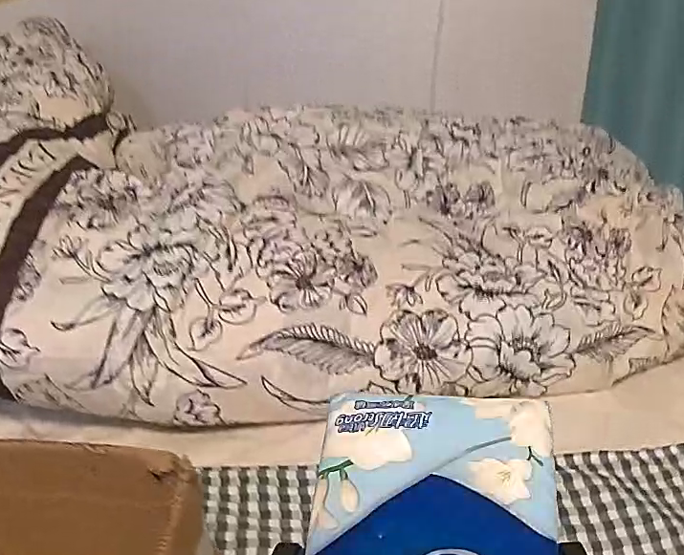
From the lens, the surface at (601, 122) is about 127.3 centimetres away.
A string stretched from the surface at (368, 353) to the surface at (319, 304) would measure 7.1 centimetres.
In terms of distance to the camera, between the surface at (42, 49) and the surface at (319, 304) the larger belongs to the surface at (42, 49).
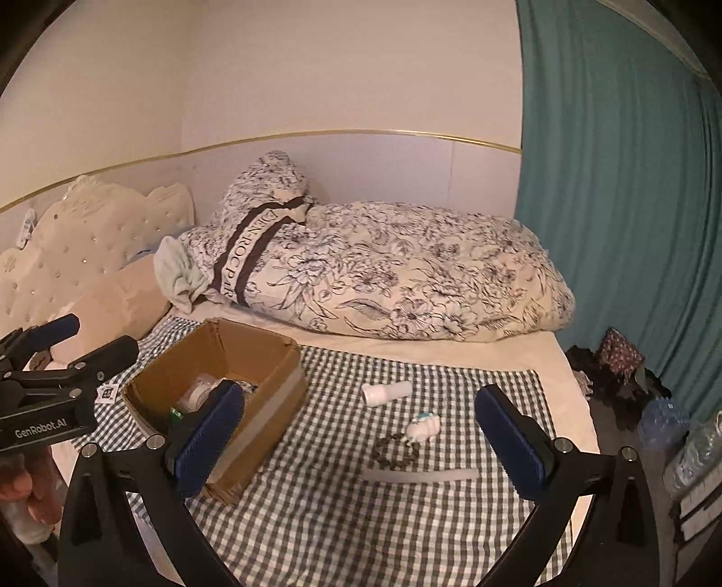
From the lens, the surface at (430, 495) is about 34.9 centimetres away.
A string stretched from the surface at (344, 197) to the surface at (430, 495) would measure 131.2 centimetres.
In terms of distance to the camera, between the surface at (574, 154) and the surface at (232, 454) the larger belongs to the surface at (574, 154).
